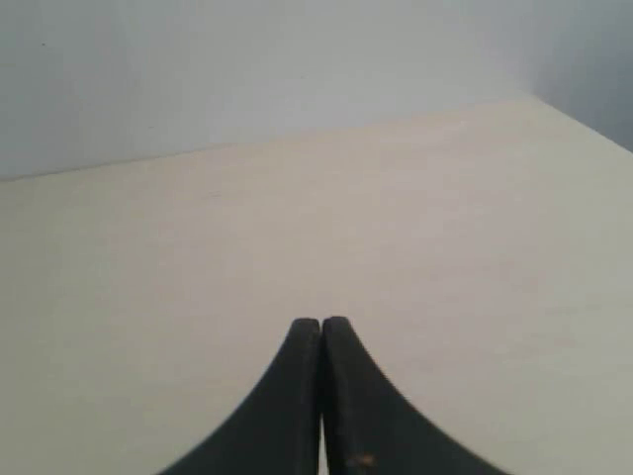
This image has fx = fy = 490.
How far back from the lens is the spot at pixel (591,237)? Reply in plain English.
43.0 centimetres from the camera.
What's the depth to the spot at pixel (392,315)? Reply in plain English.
37.6 centimetres, roughly.
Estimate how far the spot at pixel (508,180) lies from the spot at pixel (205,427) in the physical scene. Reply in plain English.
My estimate is 39.2 centimetres.
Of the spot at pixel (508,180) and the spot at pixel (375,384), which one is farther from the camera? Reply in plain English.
Farther: the spot at pixel (508,180)
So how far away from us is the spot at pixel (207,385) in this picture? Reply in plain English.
It's about 33.8 centimetres away.
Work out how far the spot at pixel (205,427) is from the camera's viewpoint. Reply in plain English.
That's 30.9 centimetres.
